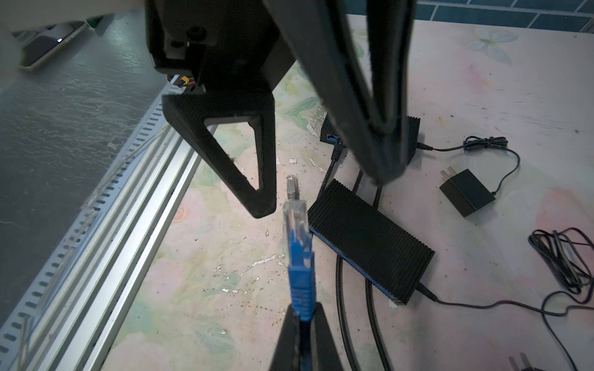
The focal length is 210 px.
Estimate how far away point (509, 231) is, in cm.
27.4
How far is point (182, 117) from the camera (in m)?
0.107
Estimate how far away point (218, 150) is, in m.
0.114
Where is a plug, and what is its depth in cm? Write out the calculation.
Pixel: (462, 188)
Edge pixels: (447, 169), (480, 208)
Apparent span = sqrt((480 - 447)^2 + (208 - 169)^2) = 51 px
True span ≈ 7.0 cm
Depth = focal length * true span / apparent span = 210 * 7.0 / 51 = 28.8 cm
